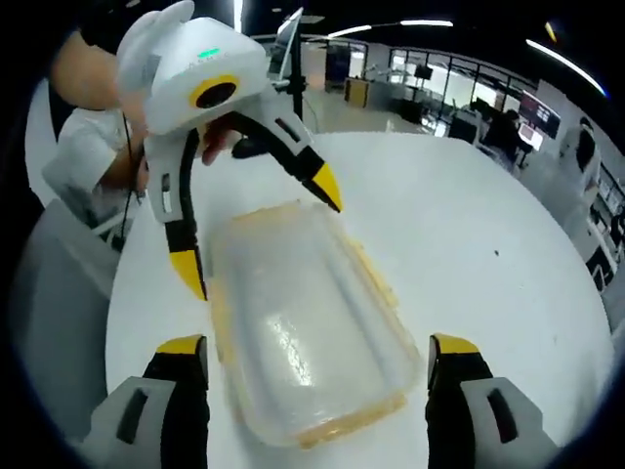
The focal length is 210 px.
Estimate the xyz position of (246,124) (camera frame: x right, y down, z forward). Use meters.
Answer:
(-0.053, -0.089, 0.134)

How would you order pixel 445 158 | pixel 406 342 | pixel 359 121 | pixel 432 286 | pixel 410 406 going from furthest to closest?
pixel 359 121, pixel 445 158, pixel 432 286, pixel 406 342, pixel 410 406

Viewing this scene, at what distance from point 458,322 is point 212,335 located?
0.264 m

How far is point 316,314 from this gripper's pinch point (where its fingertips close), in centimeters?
6.5

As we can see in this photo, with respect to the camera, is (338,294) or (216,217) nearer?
(338,294)

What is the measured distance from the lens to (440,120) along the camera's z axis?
3561 millimetres

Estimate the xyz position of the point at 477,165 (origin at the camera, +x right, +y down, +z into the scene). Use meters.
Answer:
(0.542, -0.255, 0.506)

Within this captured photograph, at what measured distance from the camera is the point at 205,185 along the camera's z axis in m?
0.351

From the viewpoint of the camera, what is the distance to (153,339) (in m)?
0.156

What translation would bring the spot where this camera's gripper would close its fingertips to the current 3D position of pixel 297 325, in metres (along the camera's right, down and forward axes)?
(-0.029, 0.023, 0.052)

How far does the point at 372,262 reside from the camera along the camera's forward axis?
238 mm

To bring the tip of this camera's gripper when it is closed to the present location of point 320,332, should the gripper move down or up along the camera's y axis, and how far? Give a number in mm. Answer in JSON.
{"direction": "down", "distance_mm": 28}

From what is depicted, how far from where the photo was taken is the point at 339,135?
53.5 cm

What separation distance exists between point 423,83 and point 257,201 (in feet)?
17.753

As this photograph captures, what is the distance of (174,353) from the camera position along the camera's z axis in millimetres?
70

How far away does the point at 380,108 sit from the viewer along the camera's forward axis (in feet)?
12.656

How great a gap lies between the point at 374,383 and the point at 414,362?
47mm

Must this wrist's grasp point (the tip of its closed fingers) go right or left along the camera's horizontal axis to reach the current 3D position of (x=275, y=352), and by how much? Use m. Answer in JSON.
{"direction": "left", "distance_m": 0.047}

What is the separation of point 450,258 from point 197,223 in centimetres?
37.3

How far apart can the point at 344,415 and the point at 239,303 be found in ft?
0.485

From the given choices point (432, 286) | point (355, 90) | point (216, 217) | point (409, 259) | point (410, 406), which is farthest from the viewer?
point (355, 90)

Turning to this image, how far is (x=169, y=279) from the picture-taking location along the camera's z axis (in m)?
0.210

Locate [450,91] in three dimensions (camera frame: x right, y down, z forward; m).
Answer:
(3.213, -3.587, 3.152)

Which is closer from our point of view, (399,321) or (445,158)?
(399,321)

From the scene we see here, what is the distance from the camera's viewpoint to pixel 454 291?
209 millimetres

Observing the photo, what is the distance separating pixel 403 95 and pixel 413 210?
16.626 feet

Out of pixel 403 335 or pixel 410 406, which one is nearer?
pixel 410 406
